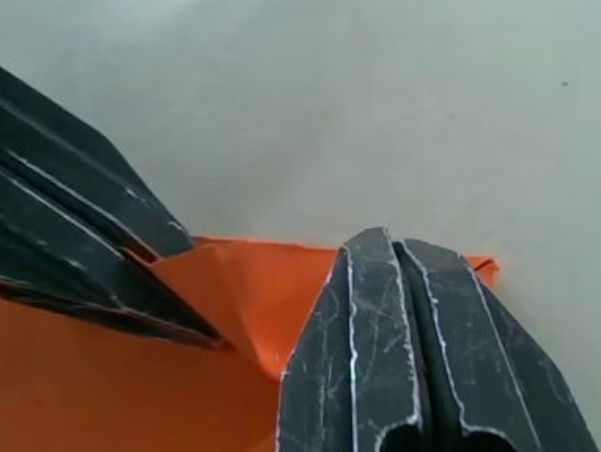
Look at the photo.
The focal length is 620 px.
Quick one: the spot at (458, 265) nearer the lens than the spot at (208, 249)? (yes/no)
Yes.
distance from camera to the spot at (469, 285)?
Approximately 7.3cm.
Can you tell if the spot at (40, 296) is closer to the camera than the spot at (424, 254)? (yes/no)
No.
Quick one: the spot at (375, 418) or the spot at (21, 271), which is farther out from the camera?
I'd go with the spot at (21, 271).
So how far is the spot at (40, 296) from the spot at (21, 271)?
My estimate is 0.6cm.
